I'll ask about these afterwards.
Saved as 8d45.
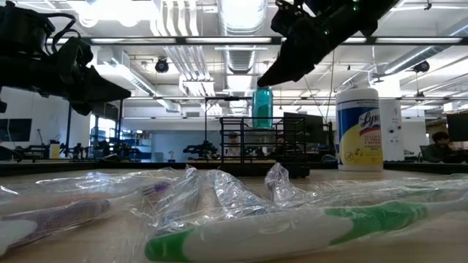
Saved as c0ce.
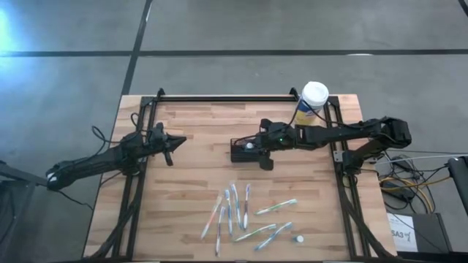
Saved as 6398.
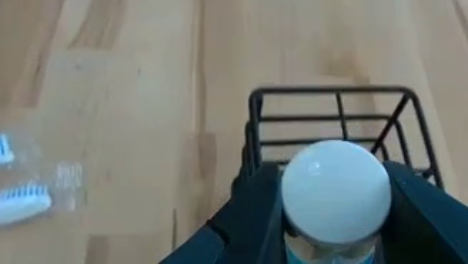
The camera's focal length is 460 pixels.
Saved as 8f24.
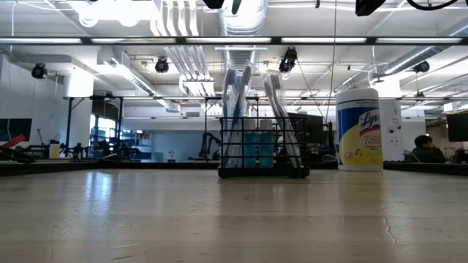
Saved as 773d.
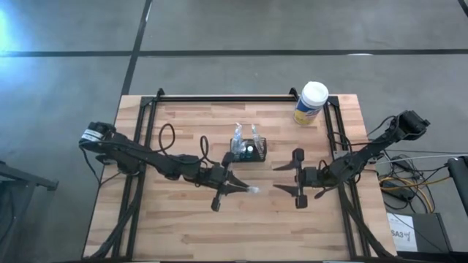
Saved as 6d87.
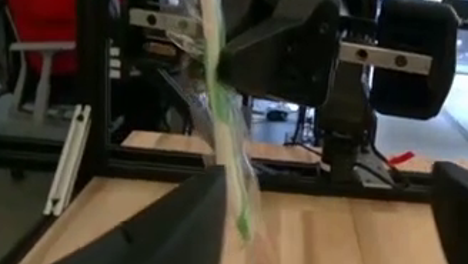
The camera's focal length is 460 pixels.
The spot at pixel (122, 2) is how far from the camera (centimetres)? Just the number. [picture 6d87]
27.1
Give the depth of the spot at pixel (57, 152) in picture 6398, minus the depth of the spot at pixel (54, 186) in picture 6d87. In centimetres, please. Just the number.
-33.3
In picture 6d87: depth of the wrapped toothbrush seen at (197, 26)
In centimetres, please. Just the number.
16.7
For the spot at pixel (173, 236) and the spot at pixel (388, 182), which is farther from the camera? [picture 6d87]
spot at pixel (388, 182)
